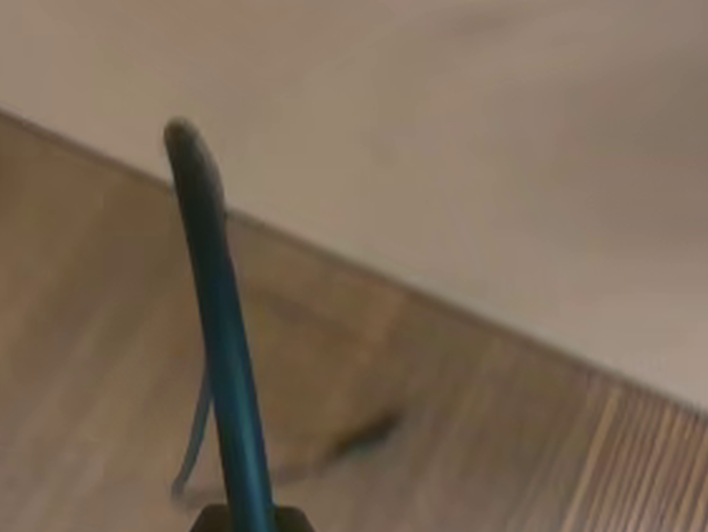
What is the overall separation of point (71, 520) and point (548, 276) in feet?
0.895

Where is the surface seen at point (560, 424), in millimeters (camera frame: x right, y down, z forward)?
(106, 83, 445)

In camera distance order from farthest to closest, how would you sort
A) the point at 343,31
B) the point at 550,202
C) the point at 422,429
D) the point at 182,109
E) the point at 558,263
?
the point at 422,429, the point at 182,109, the point at 558,263, the point at 550,202, the point at 343,31

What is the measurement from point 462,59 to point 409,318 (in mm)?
211

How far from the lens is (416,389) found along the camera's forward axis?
453 millimetres

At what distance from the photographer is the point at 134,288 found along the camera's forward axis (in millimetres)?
476

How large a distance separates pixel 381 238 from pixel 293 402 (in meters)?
0.102

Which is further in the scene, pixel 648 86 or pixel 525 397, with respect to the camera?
pixel 525 397

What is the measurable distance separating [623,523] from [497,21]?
0.905 feet

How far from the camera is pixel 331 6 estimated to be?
0.288m

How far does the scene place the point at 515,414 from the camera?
44.7cm

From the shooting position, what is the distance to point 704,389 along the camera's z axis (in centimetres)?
41.4

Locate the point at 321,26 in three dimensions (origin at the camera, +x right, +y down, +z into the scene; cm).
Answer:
(-1.3, -8.8, 30.0)

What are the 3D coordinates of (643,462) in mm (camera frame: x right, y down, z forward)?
(145, 99, 437)

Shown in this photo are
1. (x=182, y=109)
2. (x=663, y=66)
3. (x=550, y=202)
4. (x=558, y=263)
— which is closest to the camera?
(x=663, y=66)

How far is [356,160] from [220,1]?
9.7 centimetres

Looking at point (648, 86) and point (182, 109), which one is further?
point (182, 109)

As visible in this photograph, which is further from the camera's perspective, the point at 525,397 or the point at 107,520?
the point at 525,397

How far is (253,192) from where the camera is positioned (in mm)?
459

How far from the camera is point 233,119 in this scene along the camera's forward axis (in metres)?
0.392

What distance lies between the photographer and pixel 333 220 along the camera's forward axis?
1.441 ft

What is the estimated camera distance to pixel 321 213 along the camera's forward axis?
0.439 m

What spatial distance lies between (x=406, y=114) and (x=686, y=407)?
234 mm
